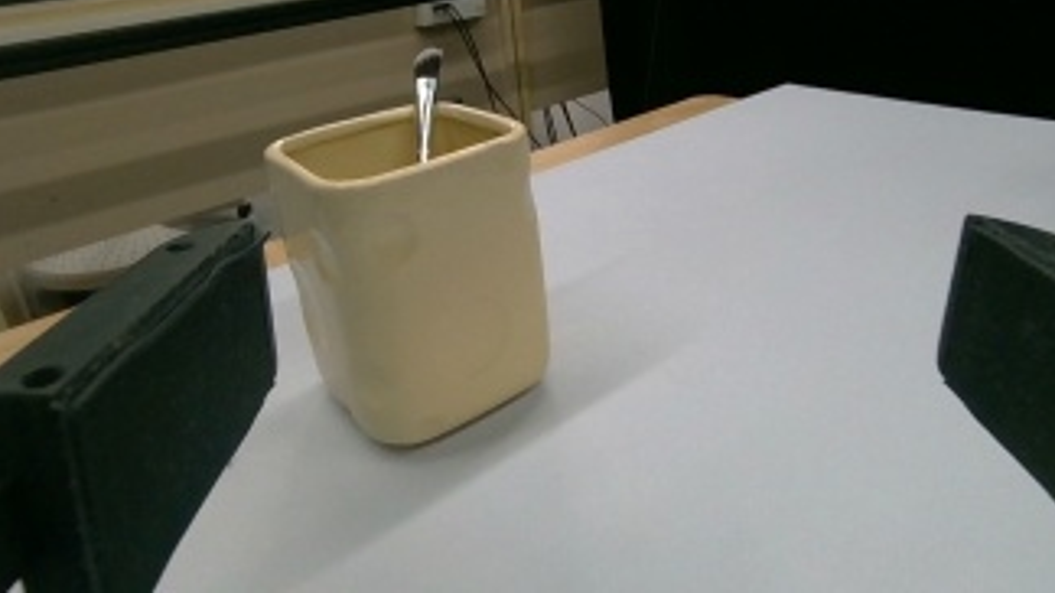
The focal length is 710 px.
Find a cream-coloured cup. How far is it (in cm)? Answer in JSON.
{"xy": [408, 236], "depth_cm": 23.0}
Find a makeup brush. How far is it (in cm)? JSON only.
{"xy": [428, 60], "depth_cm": 30.2}
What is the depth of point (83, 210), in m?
1.282
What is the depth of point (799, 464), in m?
0.238
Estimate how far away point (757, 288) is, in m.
0.348
